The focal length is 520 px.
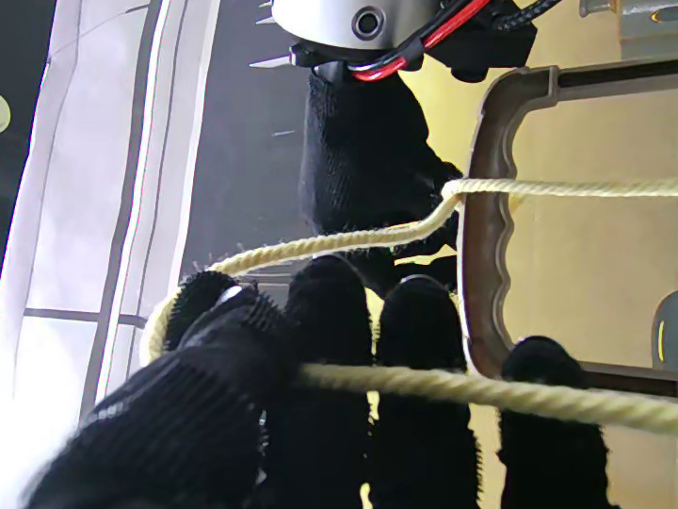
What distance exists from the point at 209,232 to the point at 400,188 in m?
0.31

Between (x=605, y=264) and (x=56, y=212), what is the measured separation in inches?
24.61

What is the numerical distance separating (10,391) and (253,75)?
48.4cm

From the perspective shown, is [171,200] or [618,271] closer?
[618,271]

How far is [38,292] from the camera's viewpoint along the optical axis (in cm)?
62.6

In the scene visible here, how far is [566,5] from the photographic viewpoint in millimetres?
474

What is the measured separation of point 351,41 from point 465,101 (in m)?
0.28

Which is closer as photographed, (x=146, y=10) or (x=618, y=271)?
(x=618, y=271)

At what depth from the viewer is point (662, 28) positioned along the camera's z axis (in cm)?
44.2

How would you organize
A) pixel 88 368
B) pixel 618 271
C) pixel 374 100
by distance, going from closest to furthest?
pixel 374 100
pixel 618 271
pixel 88 368

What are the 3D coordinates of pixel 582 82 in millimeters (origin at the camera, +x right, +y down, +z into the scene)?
(89, -63, 199)

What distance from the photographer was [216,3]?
602mm

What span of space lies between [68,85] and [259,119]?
335mm

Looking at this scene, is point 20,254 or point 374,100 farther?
point 20,254

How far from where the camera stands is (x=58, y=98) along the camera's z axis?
27.38 inches

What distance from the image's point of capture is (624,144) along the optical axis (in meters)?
0.43

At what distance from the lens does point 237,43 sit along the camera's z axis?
0.58 metres

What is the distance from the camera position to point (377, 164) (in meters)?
0.28

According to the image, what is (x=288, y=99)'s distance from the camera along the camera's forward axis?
21.04 inches

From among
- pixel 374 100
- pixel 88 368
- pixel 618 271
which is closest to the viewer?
pixel 374 100

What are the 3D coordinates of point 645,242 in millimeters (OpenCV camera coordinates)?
(231, -8, 406)

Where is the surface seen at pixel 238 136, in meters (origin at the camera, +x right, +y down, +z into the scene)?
(-0.109, -0.127, 0.553)

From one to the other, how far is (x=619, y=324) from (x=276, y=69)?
1.314 feet
